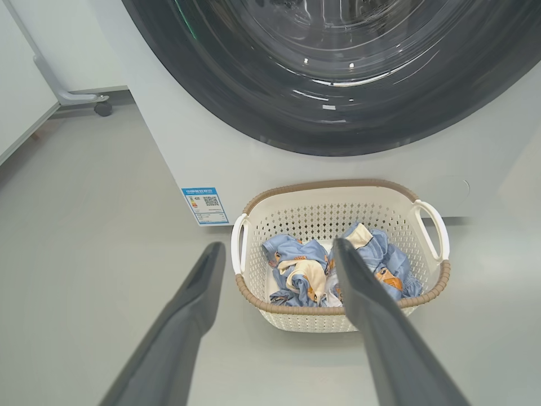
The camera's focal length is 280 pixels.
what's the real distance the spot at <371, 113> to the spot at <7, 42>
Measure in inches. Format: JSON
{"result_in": 43.9}
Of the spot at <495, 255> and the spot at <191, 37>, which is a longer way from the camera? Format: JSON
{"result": "spot at <495, 255>"}
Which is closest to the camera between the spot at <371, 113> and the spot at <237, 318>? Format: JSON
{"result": "spot at <371, 113>"}
